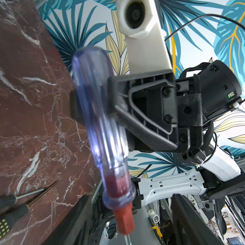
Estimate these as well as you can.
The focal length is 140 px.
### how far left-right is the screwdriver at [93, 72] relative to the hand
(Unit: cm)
Left 1.8cm.

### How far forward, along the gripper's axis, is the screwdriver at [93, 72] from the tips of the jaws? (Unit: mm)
6mm.

